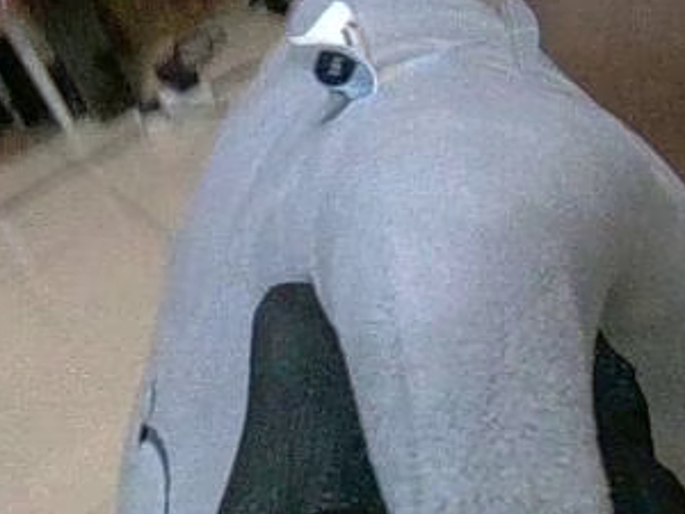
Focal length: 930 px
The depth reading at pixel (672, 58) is 37 cm.
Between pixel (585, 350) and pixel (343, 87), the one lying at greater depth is pixel (343, 87).
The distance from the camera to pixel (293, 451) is 6 cm.
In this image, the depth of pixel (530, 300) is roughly 7 cm.
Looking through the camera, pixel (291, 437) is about 6 cm away.
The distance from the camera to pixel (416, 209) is 7 cm.
